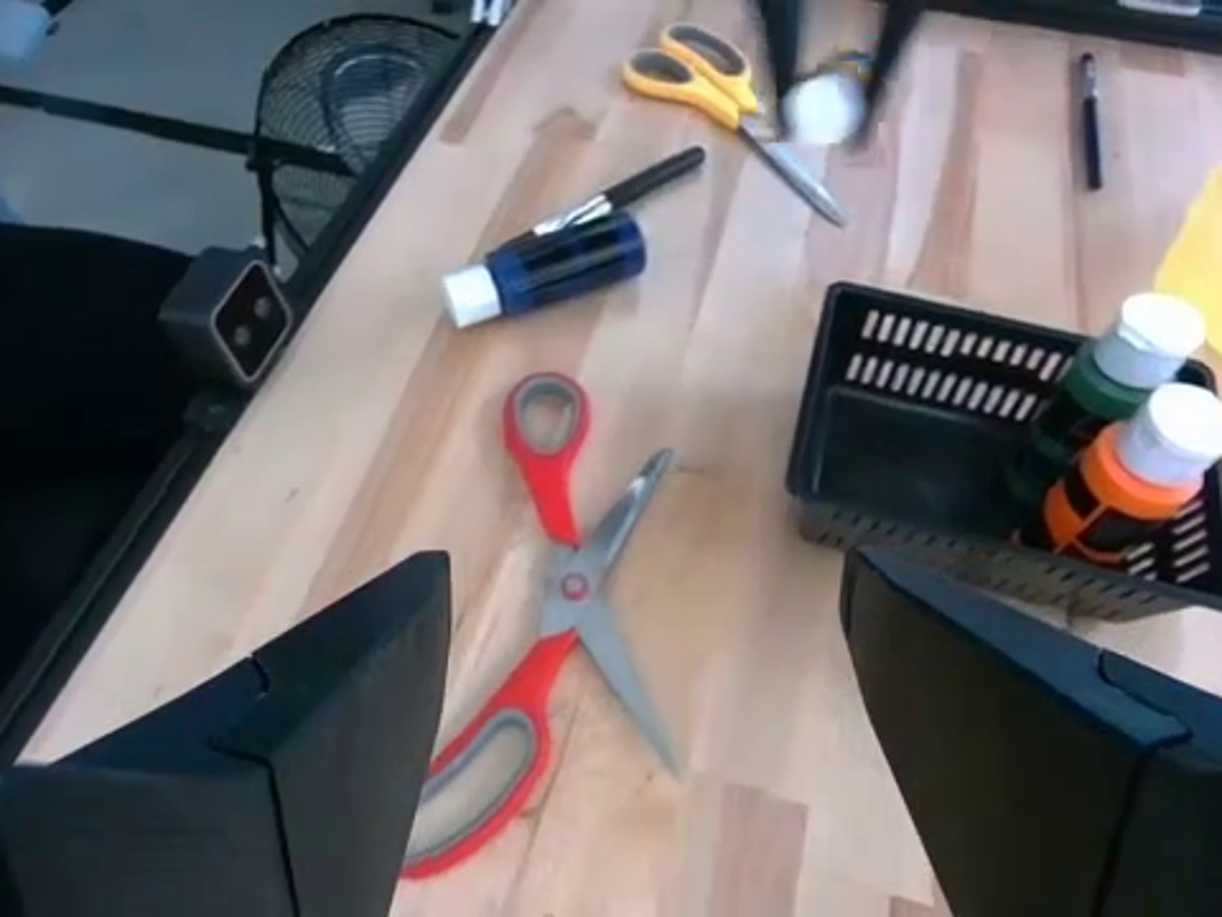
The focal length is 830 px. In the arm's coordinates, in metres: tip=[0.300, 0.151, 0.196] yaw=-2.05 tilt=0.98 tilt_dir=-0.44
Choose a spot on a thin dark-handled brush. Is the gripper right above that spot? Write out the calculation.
Thin dark-handled brush: at (630, 187)
Where the gripper would land: (654, 869)
Gap right in the image ~ 0.002 m
Gap up in the image ~ 0.334 m
Image right, in the arm's axes = (cos(yaw), sin(yaw)) = (cos(-2.05), sin(-2.05)) = (-0.461, -0.887)
Image up, in the arm's axes = (-sin(yaw), cos(yaw)) = (0.887, -0.461)
Move = gap right * image right + gap up * image up = 0.002 * (-0.461, -0.887) + 0.334 * (0.887, -0.461) = (0.295, -0.156) m
Target = tip + move = (0.300, 0.151) + (0.295, -0.156) = (0.595, -0.005) m
Length of the move = sqrt(0.295**2 + (-0.156)**2) = 0.334 m
Lined up (within 0.02 m)? 0.334 >= 0.02, so no
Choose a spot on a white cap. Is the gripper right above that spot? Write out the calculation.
White cap: at (472, 296)
Where the gripper would land: (654, 869)
Gap right in the image ~ -0.074 m
Gap up in the image ~ 0.235 m
Image right, in the arm's axes = (cos(yaw), sin(yaw)) = (cos(-2.05), sin(-2.05)) = (-0.461, -0.887)
Image up, in the arm's axes = (-sin(yaw), cos(yaw)) = (0.887, -0.461)
Move = gap right * image right + gap up * image up = -0.074 * (-0.461, -0.887) + 0.235 * (0.887, -0.461) = (0.243, -0.043) m
Target = tip + move = (0.300, 0.151) + (0.243, -0.043) = (0.543, 0.108) m
Length of the move = sqrt(0.243**2 + (-0.043)**2) = 0.247 m
Lined up (within 0.02 m)? 0.247 >= 0.02, so no
